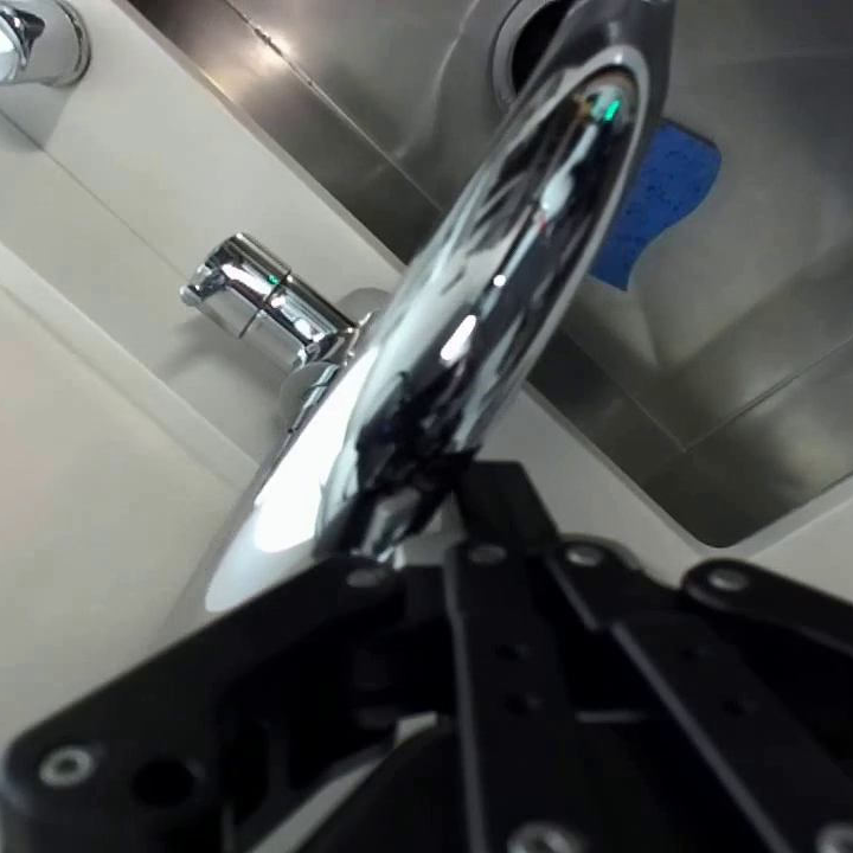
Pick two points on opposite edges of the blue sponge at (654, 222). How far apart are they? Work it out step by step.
Physical size ≈ 11.4 cm
Edges: (623, 289), (695, 135)
Size in the image = √((695 - 623)² + (289 - 135)²) = 170 px
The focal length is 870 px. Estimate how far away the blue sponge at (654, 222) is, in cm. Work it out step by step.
Depth = focal length × physical size / size in the image = 870 × 11.4 / 170 = 58.3 cm
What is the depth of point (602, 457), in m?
0.551
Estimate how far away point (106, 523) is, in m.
0.409
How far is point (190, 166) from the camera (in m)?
0.514
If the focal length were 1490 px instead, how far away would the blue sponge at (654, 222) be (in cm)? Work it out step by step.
Depth = focal length × physical size / size in the image = 1490 × 11.4 / 170 = 99.9 cm
